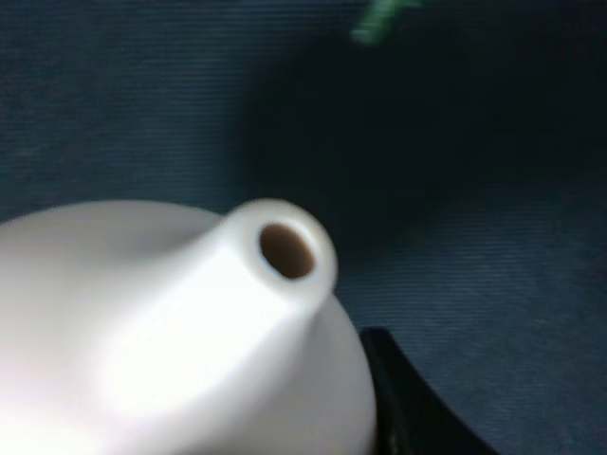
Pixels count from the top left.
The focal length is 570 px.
Query: What's the distance from my viewpoint to point (377, 64) in mm?
Result: 197 mm.
Query: How far off is point (377, 64) from point (230, 154) in mm?
Result: 59 mm.
Query: How far away does point (492, 71) sit from the point where this was shot in mm?
Result: 199 mm.
Query: What's the range from the camera to point (48, 117) in mm?
Result: 197 mm.
Query: What's the 3D distance point (548, 143) to point (492, 71) in mm?
Result: 34 mm.
